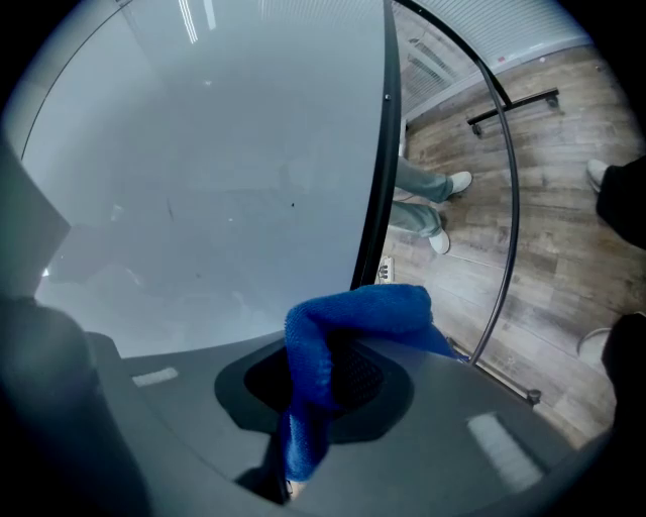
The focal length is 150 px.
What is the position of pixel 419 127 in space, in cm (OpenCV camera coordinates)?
(84.9, -110.3, 94.7)

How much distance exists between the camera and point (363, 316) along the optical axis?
0.265 ft

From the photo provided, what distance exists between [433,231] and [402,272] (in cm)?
41.8

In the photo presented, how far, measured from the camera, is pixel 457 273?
2.160 ft

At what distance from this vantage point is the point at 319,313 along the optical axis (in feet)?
0.265

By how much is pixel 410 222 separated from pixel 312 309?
765 millimetres

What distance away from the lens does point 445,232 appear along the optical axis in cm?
74.3

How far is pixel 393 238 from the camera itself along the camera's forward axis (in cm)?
118.6

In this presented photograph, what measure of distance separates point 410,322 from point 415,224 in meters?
0.755

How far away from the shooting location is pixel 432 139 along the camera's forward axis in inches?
32.86

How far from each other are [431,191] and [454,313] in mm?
651

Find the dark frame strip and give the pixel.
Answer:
[375, 182]

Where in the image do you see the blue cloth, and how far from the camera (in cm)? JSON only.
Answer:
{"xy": [342, 322], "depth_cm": 8.1}

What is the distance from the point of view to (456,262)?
0.673 meters

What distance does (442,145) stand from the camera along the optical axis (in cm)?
75.6

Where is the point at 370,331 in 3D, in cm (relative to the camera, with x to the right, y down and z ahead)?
(3.0, 4.5, 8.3)
